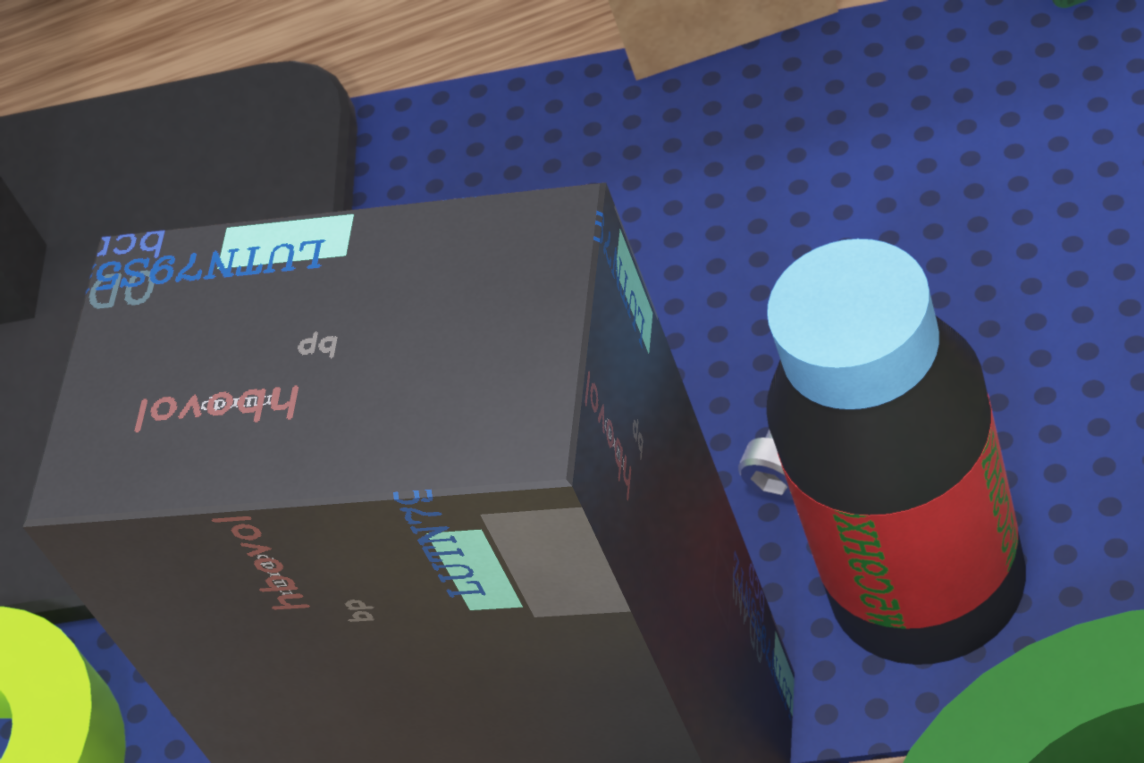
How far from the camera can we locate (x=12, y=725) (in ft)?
1.77

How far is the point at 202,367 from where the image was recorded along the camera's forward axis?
391mm

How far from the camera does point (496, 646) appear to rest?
1.307ft

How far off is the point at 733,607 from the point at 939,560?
4.6 cm

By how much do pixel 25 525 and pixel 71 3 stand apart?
370mm

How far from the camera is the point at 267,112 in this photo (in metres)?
0.65

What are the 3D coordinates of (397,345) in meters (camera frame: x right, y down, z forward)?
(-0.028, -0.006, 0.383)

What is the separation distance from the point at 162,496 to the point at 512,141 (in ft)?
0.90

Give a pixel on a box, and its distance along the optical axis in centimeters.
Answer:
[407, 494], 36.5 centimeters

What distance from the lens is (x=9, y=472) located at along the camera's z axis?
1.959ft

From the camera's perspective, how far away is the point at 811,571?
1.739 ft

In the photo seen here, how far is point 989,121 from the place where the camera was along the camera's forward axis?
1.949 ft

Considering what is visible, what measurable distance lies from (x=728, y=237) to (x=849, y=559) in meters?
0.13

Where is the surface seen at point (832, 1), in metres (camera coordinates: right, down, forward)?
(0.067, -0.098, 0.626)

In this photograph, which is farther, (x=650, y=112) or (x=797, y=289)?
(x=650, y=112)

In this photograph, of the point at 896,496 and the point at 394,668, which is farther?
the point at 896,496

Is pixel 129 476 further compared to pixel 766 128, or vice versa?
pixel 766 128

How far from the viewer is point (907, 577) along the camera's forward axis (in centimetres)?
48.2
